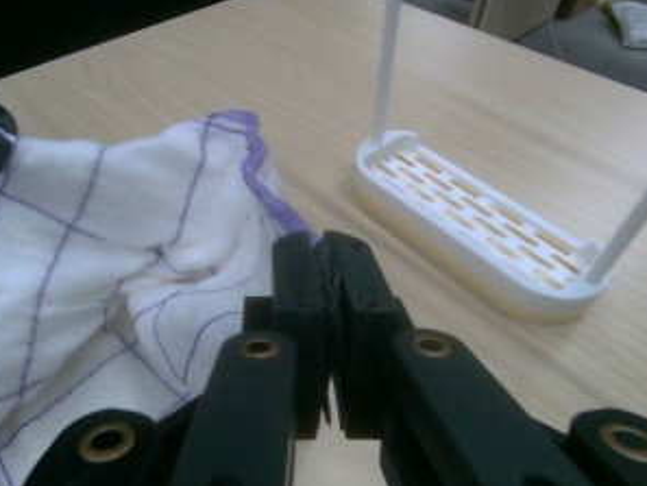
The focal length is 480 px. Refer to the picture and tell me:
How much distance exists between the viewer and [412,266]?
29.5cm

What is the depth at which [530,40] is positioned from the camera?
6.061ft

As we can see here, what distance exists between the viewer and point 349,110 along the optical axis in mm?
404

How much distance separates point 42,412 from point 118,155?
4.83 inches

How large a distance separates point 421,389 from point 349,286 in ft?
0.084

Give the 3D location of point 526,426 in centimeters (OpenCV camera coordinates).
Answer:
(2.3, 2.1, 5.7)

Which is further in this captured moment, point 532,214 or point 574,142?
point 574,142

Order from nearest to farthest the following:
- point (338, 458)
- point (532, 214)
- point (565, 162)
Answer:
point (338, 458) < point (532, 214) < point (565, 162)

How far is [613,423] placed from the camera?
0.060 meters

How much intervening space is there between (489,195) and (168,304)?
0.714ft

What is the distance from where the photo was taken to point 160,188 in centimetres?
20.4

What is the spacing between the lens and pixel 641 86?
5.456 ft

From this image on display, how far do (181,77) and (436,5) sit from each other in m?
1.920

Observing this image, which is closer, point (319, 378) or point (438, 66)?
point (319, 378)

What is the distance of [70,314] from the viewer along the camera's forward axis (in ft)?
0.654

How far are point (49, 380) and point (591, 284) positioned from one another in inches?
10.70

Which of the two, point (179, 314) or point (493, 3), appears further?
point (493, 3)

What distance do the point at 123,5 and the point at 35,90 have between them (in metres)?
0.493

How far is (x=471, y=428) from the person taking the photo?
5.6cm

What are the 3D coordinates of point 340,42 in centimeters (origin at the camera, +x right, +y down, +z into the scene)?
(1.7, -20.5, 48.5)

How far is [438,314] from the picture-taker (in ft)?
0.894

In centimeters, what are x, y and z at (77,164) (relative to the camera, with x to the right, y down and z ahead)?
(-10.2, -3.3, 18.6)

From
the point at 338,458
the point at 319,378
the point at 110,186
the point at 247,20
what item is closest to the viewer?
the point at 319,378
